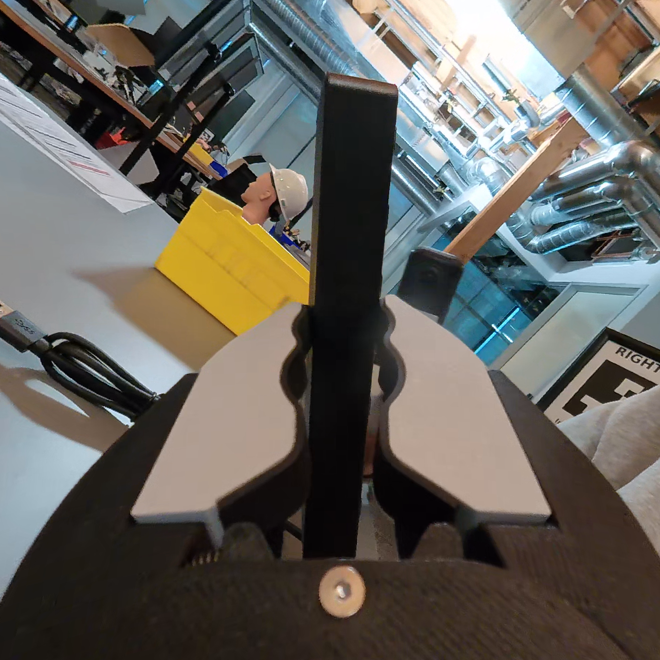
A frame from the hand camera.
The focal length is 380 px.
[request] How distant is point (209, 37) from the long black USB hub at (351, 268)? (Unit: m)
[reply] 1.224 m.
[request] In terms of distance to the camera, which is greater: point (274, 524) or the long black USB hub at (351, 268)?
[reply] The long black USB hub at (351, 268).
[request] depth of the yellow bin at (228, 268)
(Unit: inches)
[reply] 16.8 in.
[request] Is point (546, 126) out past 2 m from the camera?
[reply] Yes.
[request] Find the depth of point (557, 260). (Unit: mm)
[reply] 4296 mm.
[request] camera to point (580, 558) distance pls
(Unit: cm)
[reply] 5.5 cm.
